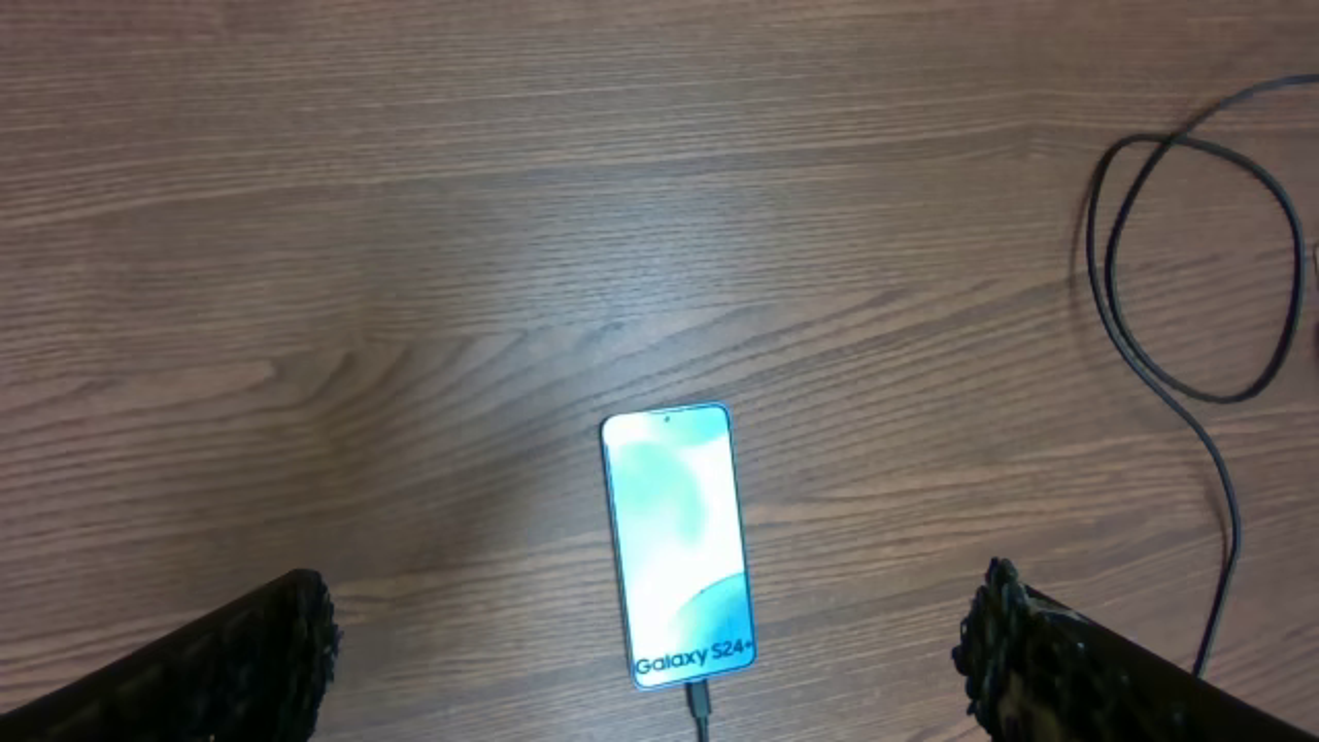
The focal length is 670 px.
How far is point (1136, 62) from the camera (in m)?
0.48
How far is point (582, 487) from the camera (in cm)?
38.7
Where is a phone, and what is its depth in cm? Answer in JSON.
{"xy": [685, 584], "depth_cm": 39.0}
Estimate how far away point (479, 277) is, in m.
0.38
